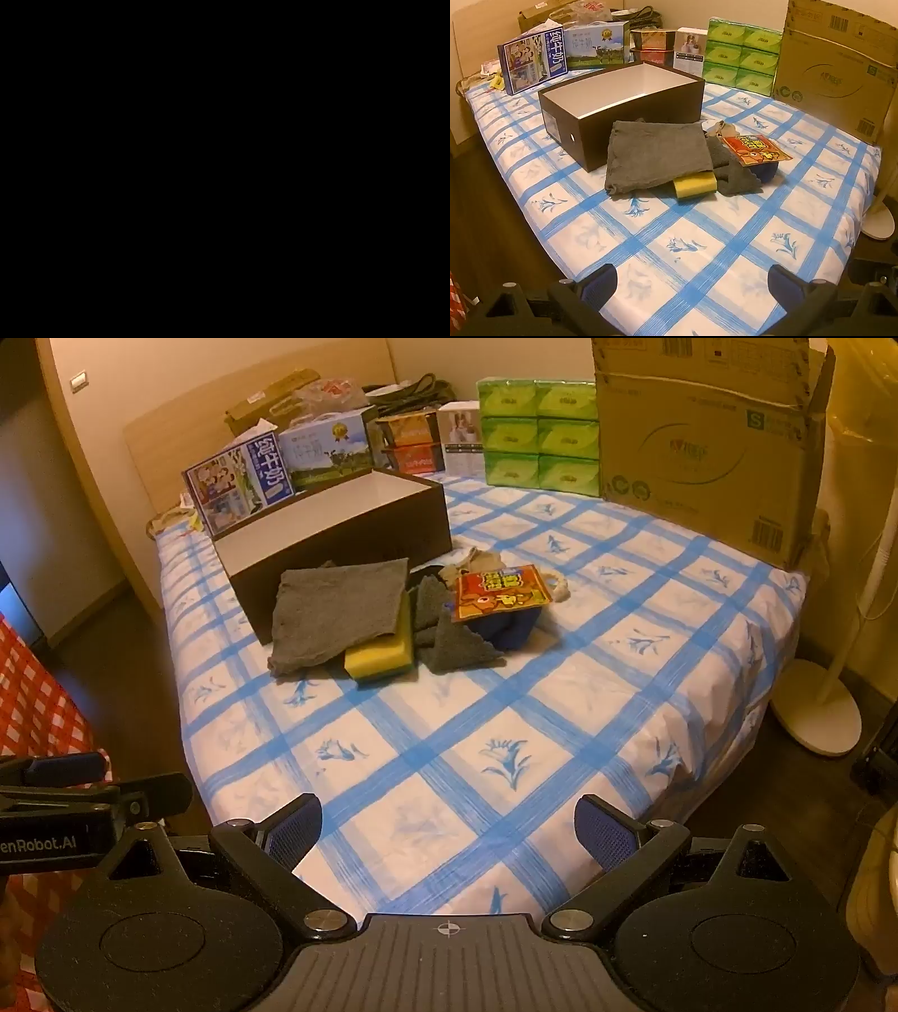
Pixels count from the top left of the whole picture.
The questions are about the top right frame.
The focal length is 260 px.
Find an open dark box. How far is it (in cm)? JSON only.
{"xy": [617, 115], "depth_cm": 46.4}
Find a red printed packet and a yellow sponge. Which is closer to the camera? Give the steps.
Red printed packet: at (754, 150), depth ≈ 49.3 cm
Yellow sponge: at (695, 189), depth ≈ 43.3 cm
Compare the depths: 43.3 < 49.3
Closer to the camera: yellow sponge
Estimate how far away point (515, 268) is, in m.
0.854
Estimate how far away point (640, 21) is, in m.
1.377
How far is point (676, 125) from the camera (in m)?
0.493
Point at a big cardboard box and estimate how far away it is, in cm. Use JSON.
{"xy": [837, 70], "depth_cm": 63.5}
